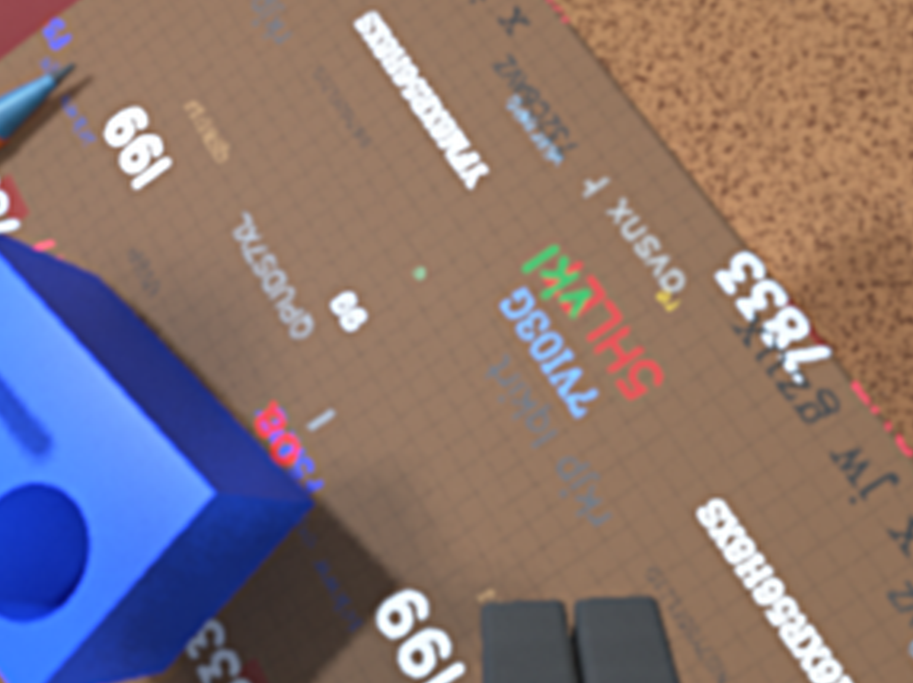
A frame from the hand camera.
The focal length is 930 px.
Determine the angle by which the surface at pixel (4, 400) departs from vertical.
about 90 deg

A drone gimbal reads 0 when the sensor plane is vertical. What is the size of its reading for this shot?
about 71 deg

